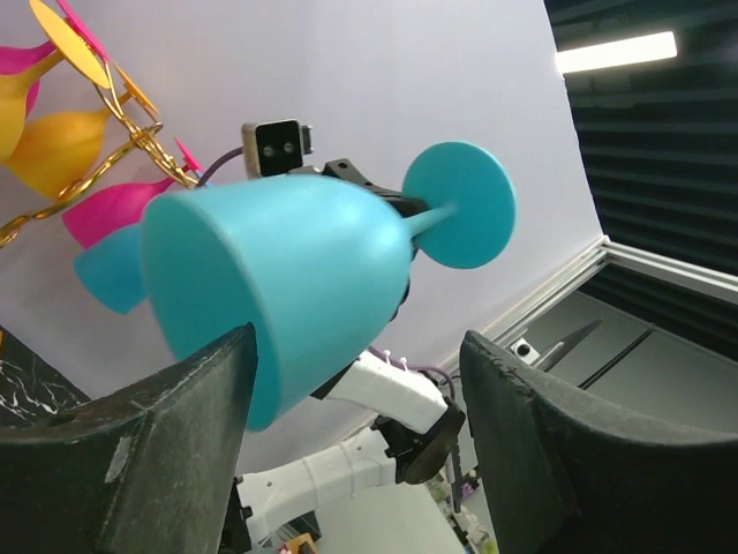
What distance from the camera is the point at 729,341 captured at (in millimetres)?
3241

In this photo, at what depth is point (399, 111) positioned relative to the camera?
72.6 cm

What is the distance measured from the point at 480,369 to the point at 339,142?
2.120ft

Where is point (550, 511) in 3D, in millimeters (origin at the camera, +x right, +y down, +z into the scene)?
(30, 37, 71)

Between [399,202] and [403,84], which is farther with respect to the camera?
[403,84]

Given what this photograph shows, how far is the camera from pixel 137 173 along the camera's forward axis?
2.001 ft

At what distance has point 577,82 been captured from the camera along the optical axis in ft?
9.863

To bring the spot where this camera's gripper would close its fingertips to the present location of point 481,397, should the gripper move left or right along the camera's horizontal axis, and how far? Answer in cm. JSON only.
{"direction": "right", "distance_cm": 3.1}

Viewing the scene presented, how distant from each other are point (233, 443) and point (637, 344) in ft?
13.963

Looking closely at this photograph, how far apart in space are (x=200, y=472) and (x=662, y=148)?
11.197 ft

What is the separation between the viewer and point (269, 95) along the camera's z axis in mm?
656

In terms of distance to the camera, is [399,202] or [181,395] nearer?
[181,395]

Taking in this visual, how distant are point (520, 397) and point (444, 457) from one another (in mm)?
552

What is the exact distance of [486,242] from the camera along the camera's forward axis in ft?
0.825

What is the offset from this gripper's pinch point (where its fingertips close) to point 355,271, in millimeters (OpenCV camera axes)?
(0, -22, 9)

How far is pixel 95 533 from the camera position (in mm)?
62

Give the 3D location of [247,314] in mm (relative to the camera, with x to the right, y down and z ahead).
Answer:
(-33, 10, 134)

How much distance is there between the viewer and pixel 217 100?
63.8cm

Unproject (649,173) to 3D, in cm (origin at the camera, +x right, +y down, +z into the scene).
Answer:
(191.8, -70.6, 296.7)

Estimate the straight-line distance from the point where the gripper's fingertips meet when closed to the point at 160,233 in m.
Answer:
0.074

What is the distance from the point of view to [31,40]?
559mm

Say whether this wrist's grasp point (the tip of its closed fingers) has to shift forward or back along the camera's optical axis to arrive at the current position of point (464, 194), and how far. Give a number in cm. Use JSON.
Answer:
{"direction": "forward", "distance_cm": 10.1}

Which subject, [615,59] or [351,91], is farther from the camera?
[615,59]

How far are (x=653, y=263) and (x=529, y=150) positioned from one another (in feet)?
1.097

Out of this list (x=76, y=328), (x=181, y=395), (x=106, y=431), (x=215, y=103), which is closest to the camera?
(x=106, y=431)

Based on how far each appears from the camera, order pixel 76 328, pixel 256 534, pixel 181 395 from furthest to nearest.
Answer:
pixel 76 328 → pixel 256 534 → pixel 181 395

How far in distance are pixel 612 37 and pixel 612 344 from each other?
7.774ft
